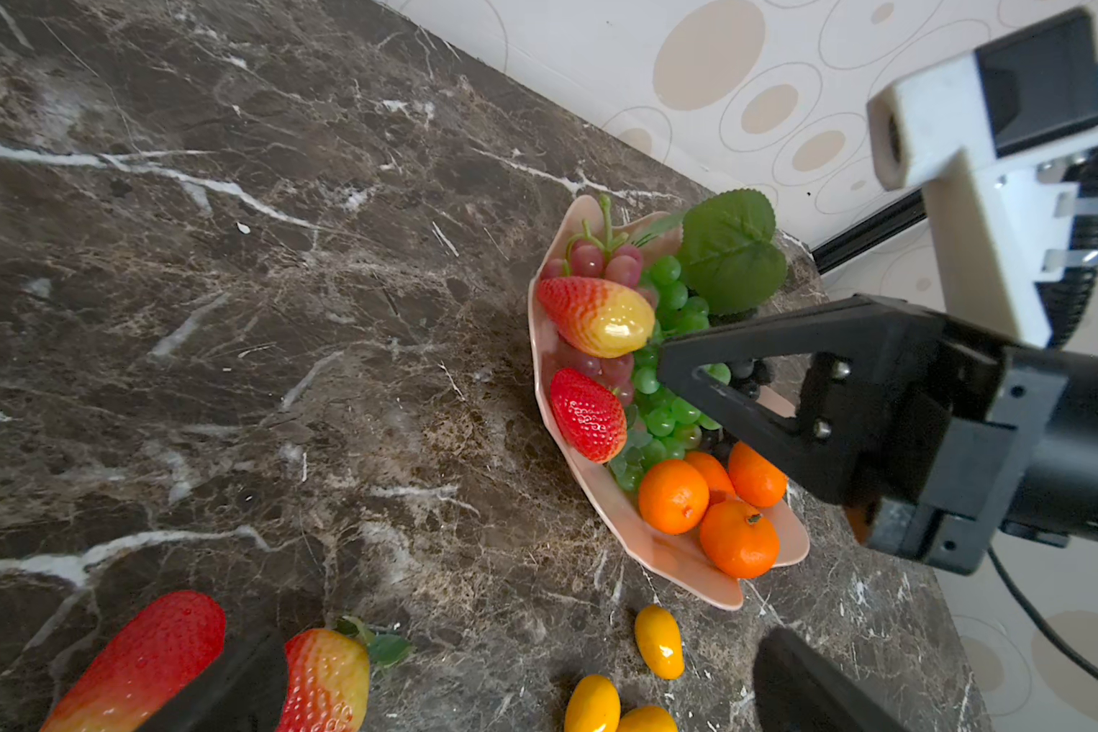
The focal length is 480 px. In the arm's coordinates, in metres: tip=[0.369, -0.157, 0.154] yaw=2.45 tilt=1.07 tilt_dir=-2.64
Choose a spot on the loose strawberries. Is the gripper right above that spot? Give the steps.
Loose strawberries: pixel (320, 697)
Where the gripper would land: (340, 662)
Error right in the image ≈ -0.006 m
Error up in the image ≈ -0.010 m
Image right, in the arm's axes = (cos(yaw), sin(yaw)) = (cos(2.45), sin(2.45)) = (-0.770, 0.638)
Image up, in the arm's axes = (-sin(yaw), cos(yaw)) = (-0.638, -0.770)
Move = error right · image right + error up · image up = -0.006 · (-0.770, 0.638) + (-0.010) · (-0.638, -0.770) = (0.011, 0.004) m
New position = tip + move = (0.369, -0.157) + (0.011, 0.004) = (0.380, -0.153) m
Length of the move = √(0.011² + 0.004²) = 0.012 m
Lined up (within 0.02 m)? 0.012 < 0.02, so yes
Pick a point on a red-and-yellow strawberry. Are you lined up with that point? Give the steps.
Red-and-yellow strawberry: pixel (597, 316)
Where the gripper would land: (340, 662)
Error right in the image ≈ 0.061 m
Error up in the image ≈ 0.117 m
Image right, in the arm's axes = (cos(yaw), sin(yaw)) = (cos(2.45), sin(2.45)) = (-0.770, 0.638)
Image up, in the arm's axes = (-sin(yaw), cos(yaw)) = (-0.638, -0.770)
Move = error right · image right + error up · image up = 0.061 · (-0.770, 0.638) + 0.117 · (-0.638, -0.770) = (-0.122, -0.051) m
New position = tip + move = (0.369, -0.157) + (-0.122, -0.051) = (0.247, -0.208) m
Length of the move = √((-0.122)² + (-0.051)²) = 0.132 m
Lined up (within 0.02 m)? 0.132 ≥ 0.02, so no
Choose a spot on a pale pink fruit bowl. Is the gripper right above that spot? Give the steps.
Pale pink fruit bowl: pixel (656, 557)
Where the gripper would land: (340, 662)
Error right in the image ≈ 0.160 m
Error up in the image ≈ 0.045 m
Image right, in the arm's axes = (cos(yaw), sin(yaw)) = (cos(2.45), sin(2.45)) = (-0.770, 0.638)
Image up, in the arm's axes = (-sin(yaw), cos(yaw)) = (-0.638, -0.770)
Move = error right · image right + error up · image up = 0.160 · (-0.770, 0.638) + 0.045 · (-0.638, -0.770) = (-0.152, 0.067) m
New position = tip + move = (0.369, -0.157) + (-0.152, 0.067) = (0.217, -0.090) m
Length of the move = √((-0.152)² + 0.067²) = 0.166 m
Lined up (within 0.02 m)? 0.166 ≥ 0.02, so no
